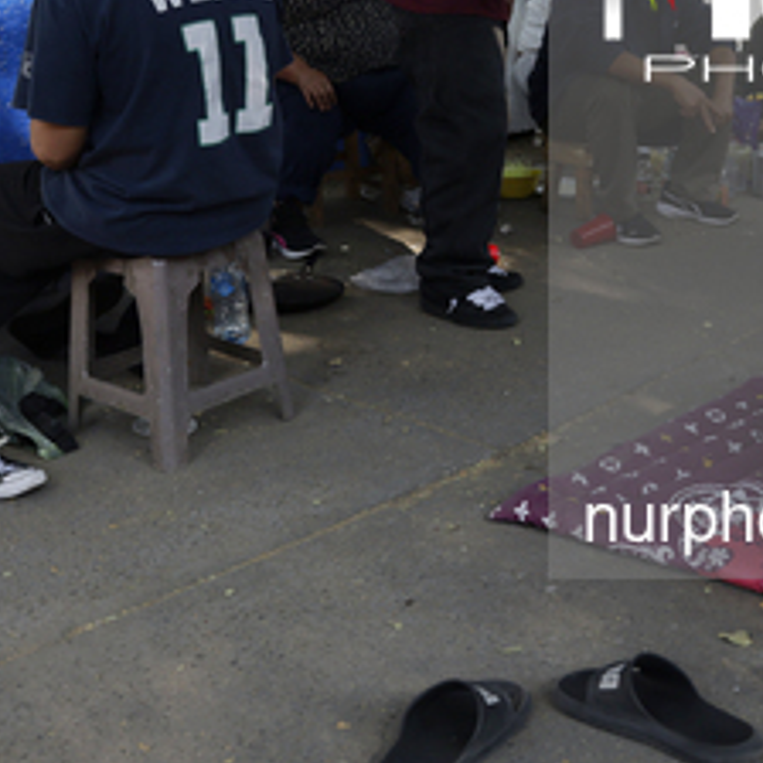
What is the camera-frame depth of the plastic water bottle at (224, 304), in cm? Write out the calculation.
Opposite edges: (229, 265), (235, 343)
True span across the view ≈ 24.9 cm
Span in the image = √((235 - 229)² + (343 - 265)²) = 78 px
Focal length ≈ 1430 px
Depth = focal length · true span / span in the image = 1430 · 24.9 / 78 = 456.5 cm
